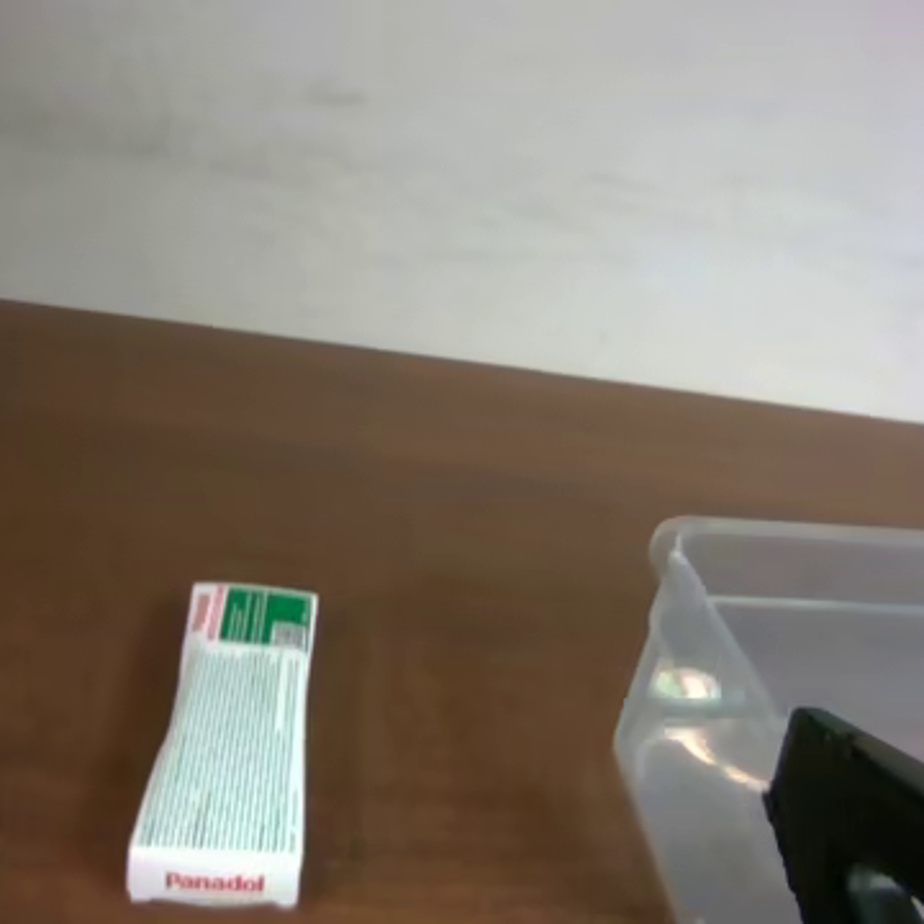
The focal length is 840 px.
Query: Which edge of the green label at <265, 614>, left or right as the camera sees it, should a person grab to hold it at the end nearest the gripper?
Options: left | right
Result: right
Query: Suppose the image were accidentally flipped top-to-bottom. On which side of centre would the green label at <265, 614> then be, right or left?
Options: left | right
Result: left
